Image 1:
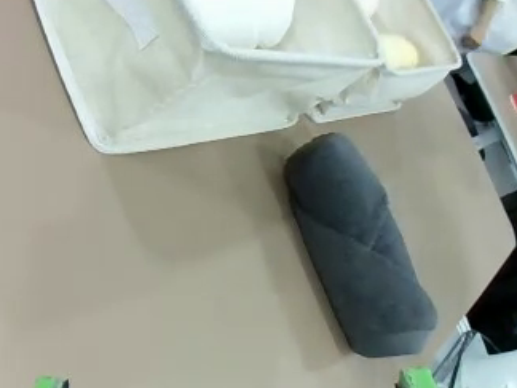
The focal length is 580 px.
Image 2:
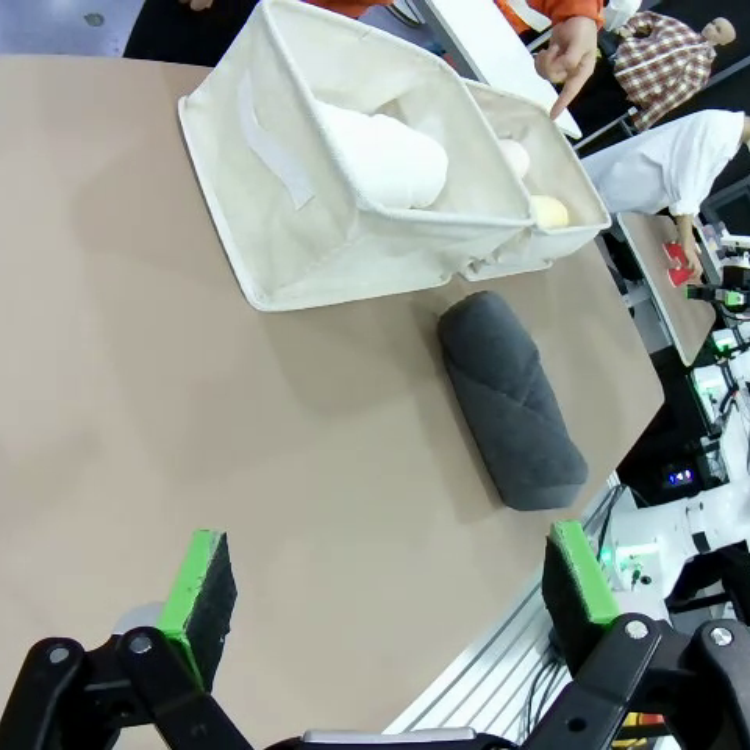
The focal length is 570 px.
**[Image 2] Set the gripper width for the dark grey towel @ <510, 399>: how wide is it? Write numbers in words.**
nine centimetres

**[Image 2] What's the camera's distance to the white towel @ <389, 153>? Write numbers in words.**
fifty centimetres

